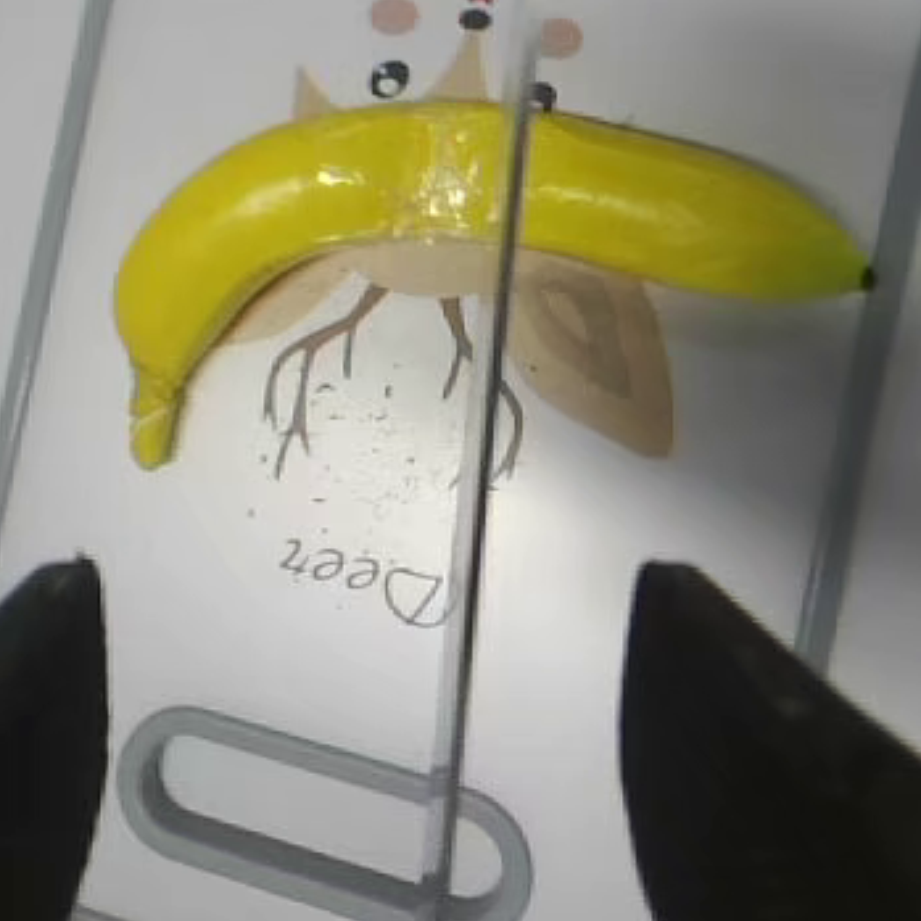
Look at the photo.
Question: If you cropped inward from the left edge of this photo, which would be cut off first, the banana @ (281, 209) or the blade @ (481, 455)?
Answer: The banana.

Question: Which side edge, left or right, would the banana @ (281, 209) leave the frame through if it took the shortest horizontal path out?
Answer: Left.

